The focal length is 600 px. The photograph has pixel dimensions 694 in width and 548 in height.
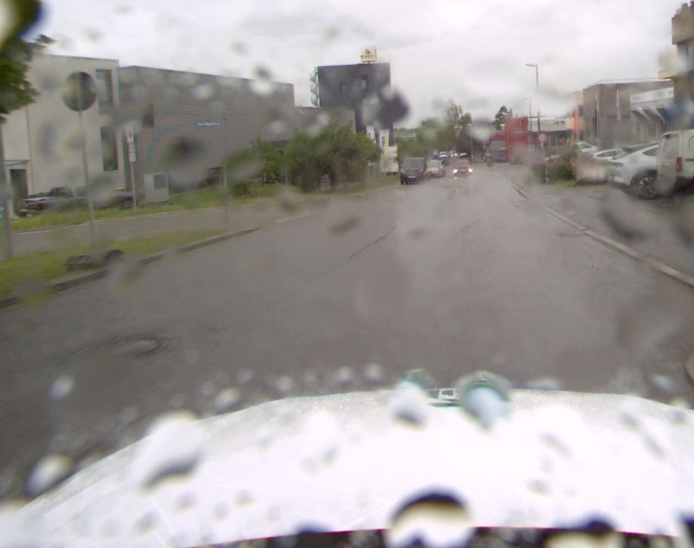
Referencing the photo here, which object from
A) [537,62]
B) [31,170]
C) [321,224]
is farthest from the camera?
[537,62]

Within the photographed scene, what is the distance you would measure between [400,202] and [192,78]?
26.4 meters

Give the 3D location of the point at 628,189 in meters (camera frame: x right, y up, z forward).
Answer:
(7.81, 2.20, 15.61)

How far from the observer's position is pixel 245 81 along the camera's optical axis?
48670mm

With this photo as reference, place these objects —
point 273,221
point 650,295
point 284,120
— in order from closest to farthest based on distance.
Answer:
point 650,295, point 273,221, point 284,120

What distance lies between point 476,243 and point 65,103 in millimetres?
6933

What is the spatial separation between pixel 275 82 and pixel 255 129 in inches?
219

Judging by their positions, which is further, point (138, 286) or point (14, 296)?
point (138, 286)

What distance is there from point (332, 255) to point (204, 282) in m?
2.33

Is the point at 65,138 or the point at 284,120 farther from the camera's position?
the point at 284,120

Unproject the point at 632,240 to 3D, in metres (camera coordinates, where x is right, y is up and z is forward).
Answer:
(4.71, 0.50, 9.40)

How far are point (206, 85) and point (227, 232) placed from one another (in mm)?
33514

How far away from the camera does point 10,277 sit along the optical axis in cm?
961

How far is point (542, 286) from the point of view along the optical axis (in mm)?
6993

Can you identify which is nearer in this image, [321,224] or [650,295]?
[650,295]

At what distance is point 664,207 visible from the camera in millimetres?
12663

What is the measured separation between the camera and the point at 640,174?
1539 centimetres

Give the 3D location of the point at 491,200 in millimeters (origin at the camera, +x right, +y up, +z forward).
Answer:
(5217, 2541, 20947)

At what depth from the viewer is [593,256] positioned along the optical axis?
8.69 m

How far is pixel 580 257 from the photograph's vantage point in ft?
28.2

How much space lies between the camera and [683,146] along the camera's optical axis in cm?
1193

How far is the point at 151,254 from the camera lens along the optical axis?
36.0 feet

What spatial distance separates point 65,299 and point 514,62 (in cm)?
3643
